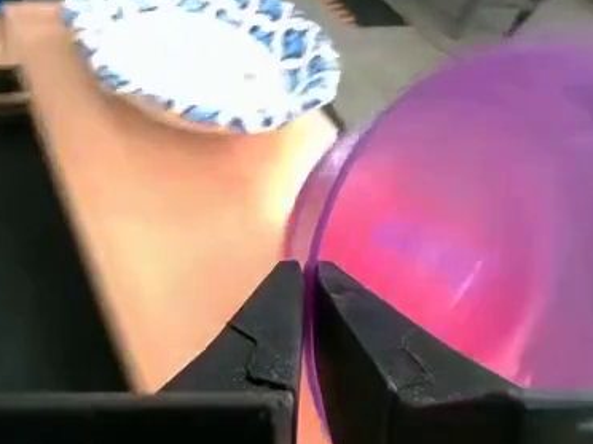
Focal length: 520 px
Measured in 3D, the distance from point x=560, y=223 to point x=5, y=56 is 534 millimetres.
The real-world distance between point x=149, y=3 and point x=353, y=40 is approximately 2527 millimetres.
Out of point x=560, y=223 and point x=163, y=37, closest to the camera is point x=560, y=223.
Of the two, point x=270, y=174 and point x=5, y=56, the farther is point x=5, y=56.
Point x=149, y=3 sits 353 millimetres from the camera.
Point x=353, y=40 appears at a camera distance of 2717 millimetres.
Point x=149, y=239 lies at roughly 263 millimetres from the camera.
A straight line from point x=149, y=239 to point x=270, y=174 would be 94 millimetres long.
